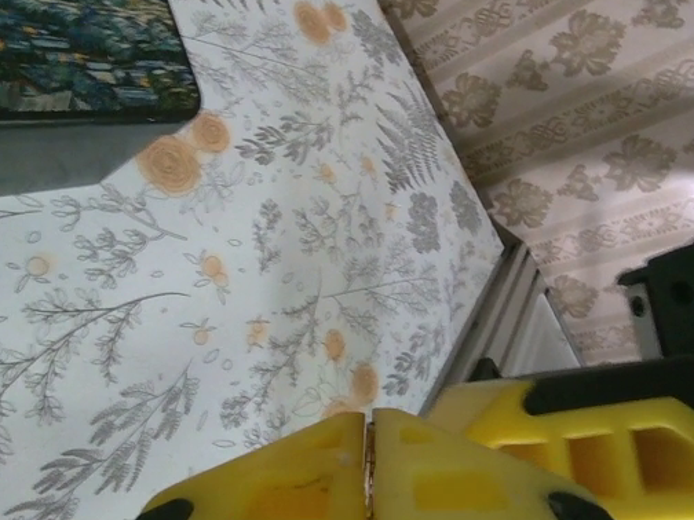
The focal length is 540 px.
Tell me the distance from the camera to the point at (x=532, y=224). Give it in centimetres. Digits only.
65.7
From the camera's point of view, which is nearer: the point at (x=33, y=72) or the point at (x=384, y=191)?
point at (x=33, y=72)
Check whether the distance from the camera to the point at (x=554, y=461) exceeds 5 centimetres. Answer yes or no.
yes
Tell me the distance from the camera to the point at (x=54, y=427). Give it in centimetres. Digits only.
23.5
